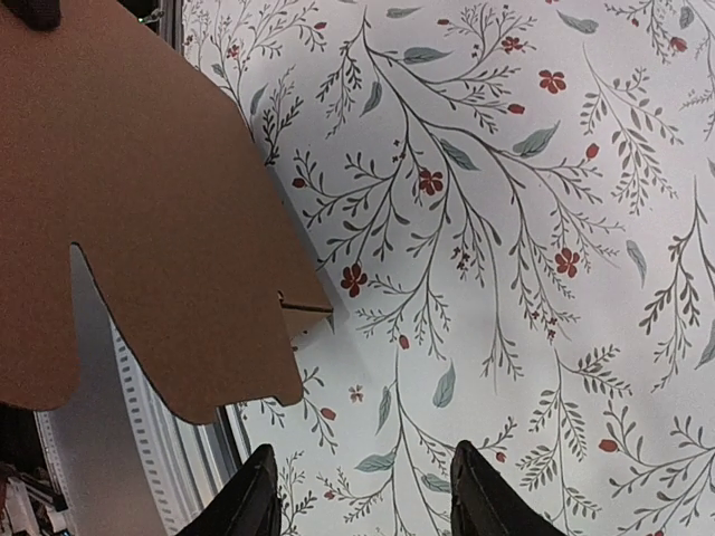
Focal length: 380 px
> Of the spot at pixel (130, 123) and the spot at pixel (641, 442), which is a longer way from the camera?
The spot at pixel (641, 442)
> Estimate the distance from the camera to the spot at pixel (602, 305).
167 mm
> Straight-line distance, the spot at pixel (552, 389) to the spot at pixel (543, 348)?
22 mm
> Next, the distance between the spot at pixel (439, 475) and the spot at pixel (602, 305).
131 mm
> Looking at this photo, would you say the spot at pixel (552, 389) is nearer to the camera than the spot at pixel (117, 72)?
No
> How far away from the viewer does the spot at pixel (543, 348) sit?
179 mm
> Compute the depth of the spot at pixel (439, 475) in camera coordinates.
196 mm
